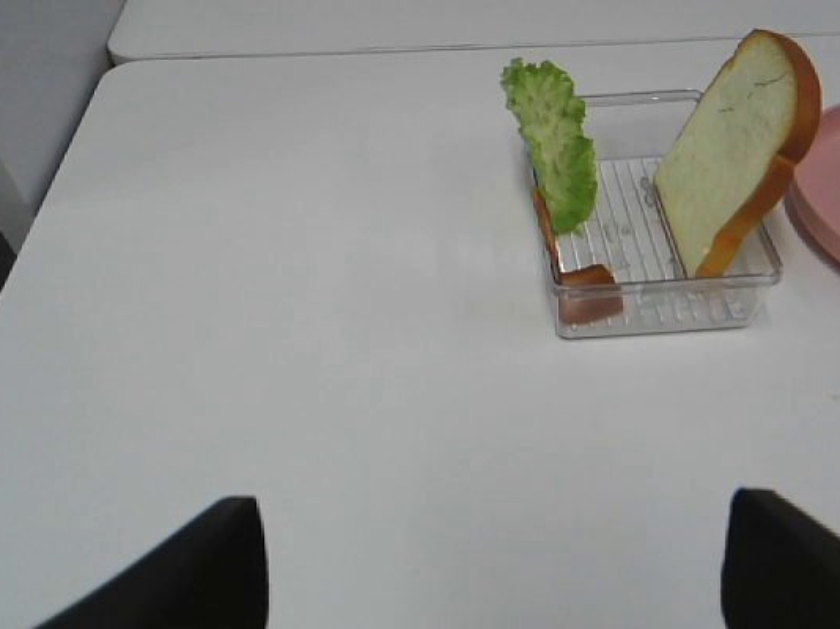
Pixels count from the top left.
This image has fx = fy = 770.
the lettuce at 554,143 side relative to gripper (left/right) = right
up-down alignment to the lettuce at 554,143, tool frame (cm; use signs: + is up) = +1.4
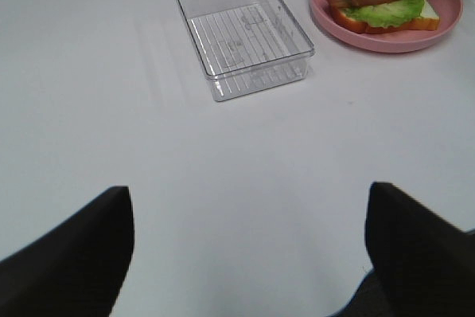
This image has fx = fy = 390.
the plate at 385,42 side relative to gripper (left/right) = right
